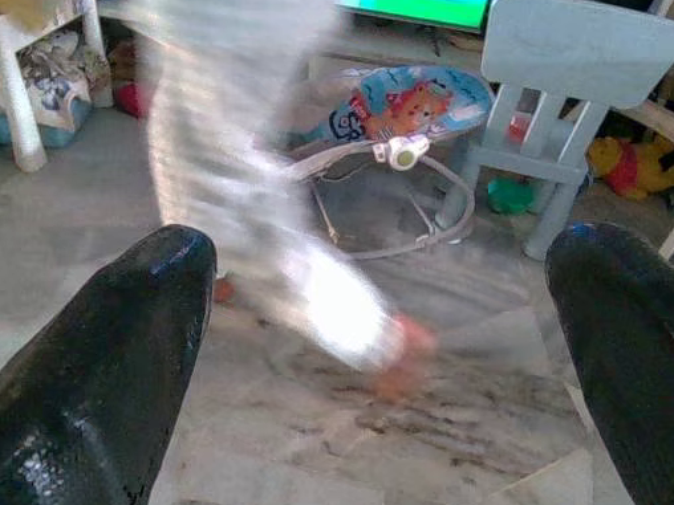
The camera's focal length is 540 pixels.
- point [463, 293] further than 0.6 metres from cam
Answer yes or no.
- Yes
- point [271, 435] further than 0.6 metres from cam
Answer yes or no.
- Yes
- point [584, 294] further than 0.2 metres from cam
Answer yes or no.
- No
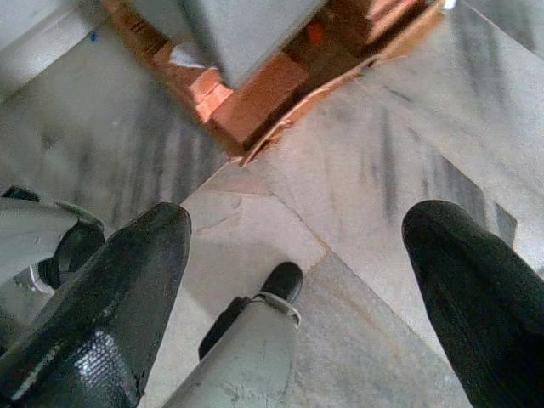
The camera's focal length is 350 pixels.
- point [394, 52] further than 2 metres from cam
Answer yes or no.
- No
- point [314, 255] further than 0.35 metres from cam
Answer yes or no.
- Yes
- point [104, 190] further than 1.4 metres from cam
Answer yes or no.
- No
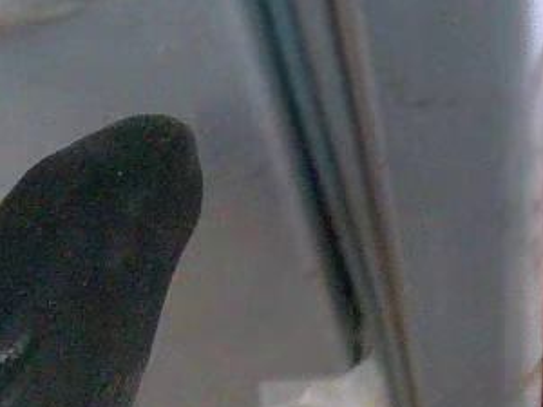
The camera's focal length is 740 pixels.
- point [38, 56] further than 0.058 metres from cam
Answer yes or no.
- Yes
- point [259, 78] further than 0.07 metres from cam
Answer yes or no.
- Yes
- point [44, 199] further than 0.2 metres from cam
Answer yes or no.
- No
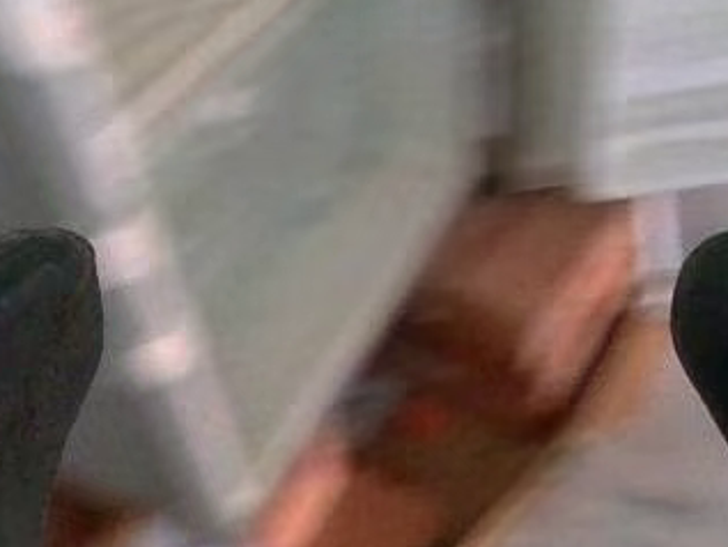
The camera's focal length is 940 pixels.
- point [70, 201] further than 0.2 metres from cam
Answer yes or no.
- Yes
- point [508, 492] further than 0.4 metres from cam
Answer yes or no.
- Yes
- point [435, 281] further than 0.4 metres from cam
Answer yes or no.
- Yes
